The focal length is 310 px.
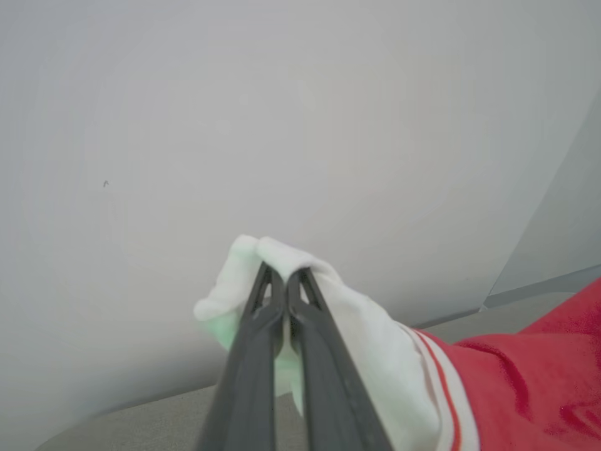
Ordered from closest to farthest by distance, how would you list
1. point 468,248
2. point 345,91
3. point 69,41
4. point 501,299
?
1. point 69,41
2. point 345,91
3. point 468,248
4. point 501,299

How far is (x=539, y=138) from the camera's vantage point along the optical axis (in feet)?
1.58

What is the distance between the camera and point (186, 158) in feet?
1.18

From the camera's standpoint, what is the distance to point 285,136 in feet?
1.23

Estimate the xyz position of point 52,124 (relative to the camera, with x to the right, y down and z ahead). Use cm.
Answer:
(-26.1, -10.6, 30.1)

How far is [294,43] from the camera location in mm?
319

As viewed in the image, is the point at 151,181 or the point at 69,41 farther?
the point at 151,181

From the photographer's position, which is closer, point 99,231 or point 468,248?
point 99,231

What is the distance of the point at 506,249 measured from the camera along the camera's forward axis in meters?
0.64

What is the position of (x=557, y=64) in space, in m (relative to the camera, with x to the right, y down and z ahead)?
(0.354, -0.222, 0.414)

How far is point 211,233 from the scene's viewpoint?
42.8 centimetres

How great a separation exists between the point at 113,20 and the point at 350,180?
0.32m

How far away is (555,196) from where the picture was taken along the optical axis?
578mm

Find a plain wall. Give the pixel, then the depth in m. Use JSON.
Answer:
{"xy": [138, 124], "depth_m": 0.324}

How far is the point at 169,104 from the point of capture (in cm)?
32.1

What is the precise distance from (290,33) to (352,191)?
0.22 metres

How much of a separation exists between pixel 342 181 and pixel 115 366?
513mm
